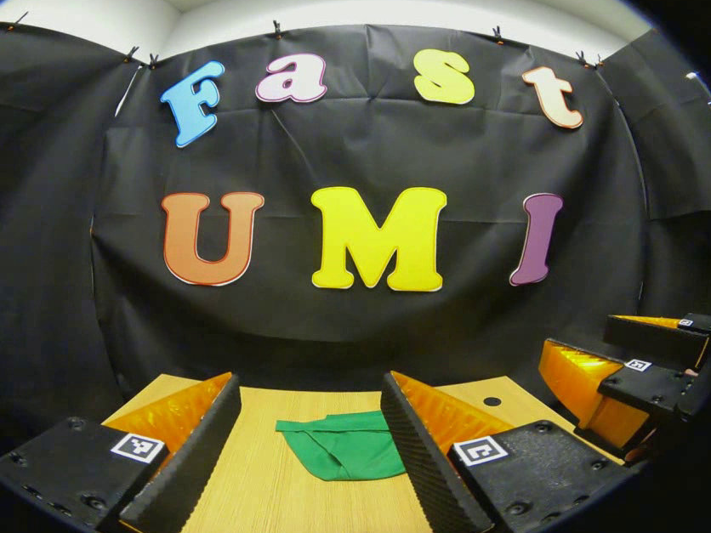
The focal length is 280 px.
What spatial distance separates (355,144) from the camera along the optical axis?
0.624m

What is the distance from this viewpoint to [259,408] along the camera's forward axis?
54.8 cm

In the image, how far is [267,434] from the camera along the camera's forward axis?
45.2 centimetres

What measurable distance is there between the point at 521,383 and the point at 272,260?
0.883 m

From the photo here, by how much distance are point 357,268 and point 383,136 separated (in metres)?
0.386

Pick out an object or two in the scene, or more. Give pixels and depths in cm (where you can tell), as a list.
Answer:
- green shirt (347, 446): 43.9 cm
- wooden table (279, 507)

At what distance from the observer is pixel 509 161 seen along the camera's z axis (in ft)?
2.075

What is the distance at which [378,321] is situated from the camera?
690 millimetres

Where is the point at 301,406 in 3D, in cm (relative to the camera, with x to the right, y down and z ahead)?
(-11.9, 39.7, 58.4)

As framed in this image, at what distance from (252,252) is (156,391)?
51.1 centimetres

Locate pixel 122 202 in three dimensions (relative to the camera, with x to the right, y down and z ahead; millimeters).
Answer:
(-671, -210, 556)

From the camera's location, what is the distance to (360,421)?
1.724ft

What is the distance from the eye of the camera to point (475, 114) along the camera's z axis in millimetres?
601

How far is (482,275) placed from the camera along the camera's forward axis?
68.0 centimetres

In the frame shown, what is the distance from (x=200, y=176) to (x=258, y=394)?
2.240ft
